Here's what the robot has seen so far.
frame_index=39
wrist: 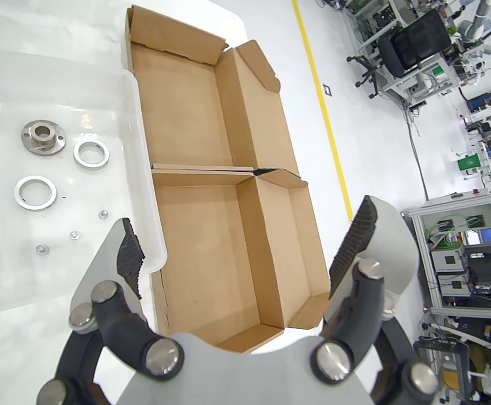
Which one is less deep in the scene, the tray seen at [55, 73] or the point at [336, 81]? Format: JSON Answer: {"answer": "tray seen at [55, 73]"}
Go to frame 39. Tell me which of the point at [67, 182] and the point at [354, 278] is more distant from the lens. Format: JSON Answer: {"answer": "point at [67, 182]"}
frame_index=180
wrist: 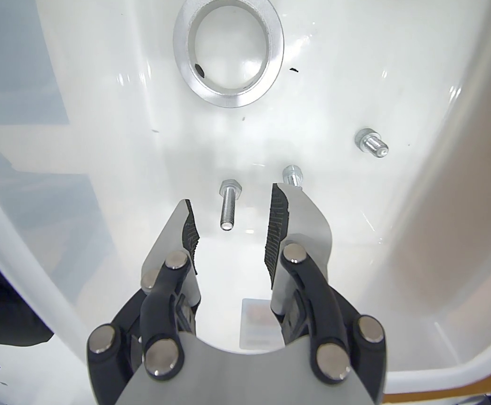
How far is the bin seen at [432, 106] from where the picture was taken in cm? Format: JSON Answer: {"answer_cm": 11.9}
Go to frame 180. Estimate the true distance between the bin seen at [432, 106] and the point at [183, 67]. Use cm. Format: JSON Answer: {"answer_cm": 13.5}
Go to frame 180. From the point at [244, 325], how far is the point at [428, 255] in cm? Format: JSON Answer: {"answer_cm": 12.8}
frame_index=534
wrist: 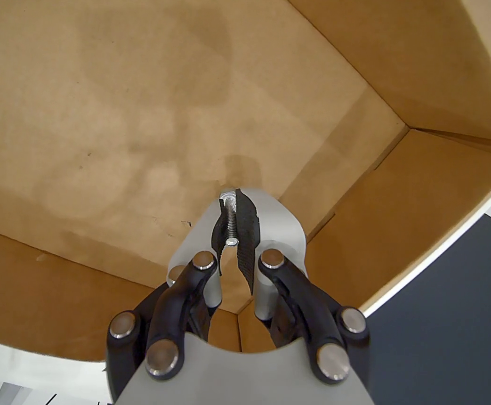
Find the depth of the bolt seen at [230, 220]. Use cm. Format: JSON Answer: {"answer_cm": 12.6}
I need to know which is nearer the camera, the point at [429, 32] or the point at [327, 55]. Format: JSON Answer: {"answer": "point at [429, 32]"}
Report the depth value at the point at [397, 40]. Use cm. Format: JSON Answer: {"answer_cm": 8.3}
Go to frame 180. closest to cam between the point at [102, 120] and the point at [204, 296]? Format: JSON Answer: {"answer": "point at [102, 120]"}
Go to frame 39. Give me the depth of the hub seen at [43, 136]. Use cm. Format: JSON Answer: {"answer_cm": 32.6}
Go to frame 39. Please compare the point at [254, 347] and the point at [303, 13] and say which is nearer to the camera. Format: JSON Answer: {"answer": "point at [254, 347]"}
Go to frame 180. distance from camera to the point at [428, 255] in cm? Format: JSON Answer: {"answer_cm": 14.2}
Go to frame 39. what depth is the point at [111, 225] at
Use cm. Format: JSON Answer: {"answer_cm": 36.2}
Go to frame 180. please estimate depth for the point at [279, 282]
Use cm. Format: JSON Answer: {"answer_cm": 8.5}
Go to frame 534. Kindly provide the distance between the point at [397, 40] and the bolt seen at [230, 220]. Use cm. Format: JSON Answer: {"answer_cm": 11.0}
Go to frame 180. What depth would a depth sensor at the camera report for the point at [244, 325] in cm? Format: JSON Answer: {"answer_cm": 13.2}
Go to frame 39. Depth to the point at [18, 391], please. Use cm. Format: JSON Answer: {"answer_cm": 25.5}
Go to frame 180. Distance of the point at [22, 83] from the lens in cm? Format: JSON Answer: {"answer_cm": 12.2}
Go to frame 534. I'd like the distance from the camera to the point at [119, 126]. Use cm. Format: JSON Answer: {"answer_cm": 12.0}
